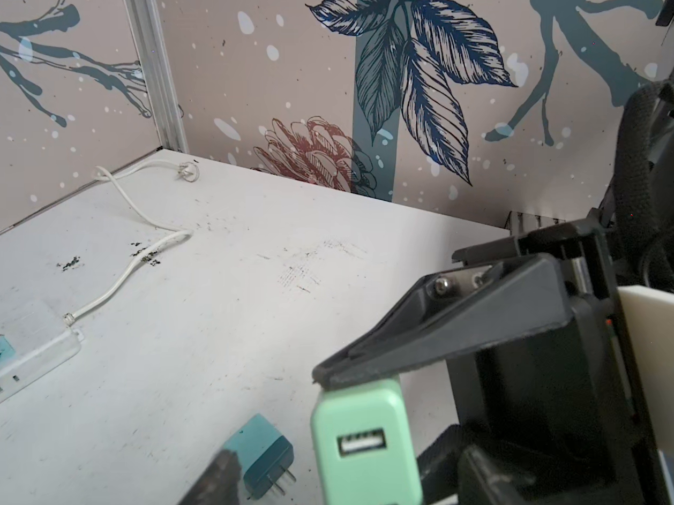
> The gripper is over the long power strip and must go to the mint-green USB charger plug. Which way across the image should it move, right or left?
right
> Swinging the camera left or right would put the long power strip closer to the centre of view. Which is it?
left
